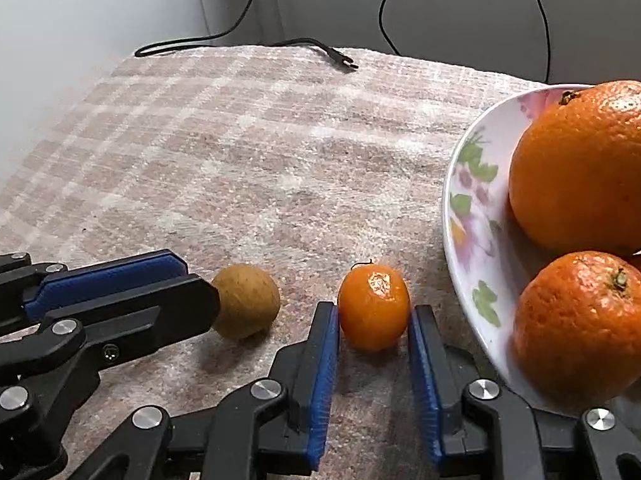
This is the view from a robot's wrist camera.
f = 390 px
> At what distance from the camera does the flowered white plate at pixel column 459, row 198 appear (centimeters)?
12.9
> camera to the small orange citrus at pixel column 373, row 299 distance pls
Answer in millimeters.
117
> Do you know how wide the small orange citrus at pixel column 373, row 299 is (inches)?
0.9
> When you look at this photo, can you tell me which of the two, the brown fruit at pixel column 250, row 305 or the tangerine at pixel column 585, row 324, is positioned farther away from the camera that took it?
brown fruit
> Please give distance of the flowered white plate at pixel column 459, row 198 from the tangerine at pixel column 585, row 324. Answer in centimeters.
6.5
